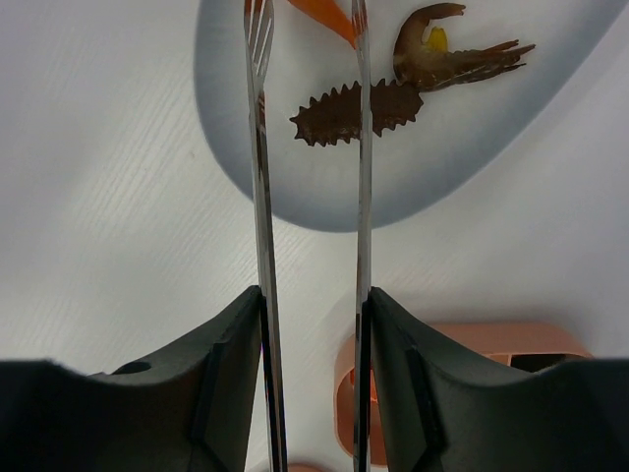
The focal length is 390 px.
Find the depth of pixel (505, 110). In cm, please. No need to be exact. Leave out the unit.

22

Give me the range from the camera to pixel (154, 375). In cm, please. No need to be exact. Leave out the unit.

6

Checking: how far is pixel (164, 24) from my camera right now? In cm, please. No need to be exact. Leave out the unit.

23

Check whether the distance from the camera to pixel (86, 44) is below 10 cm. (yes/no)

No

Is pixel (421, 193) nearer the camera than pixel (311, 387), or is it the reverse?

pixel (421, 193)

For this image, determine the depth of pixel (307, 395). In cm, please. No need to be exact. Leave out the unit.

32

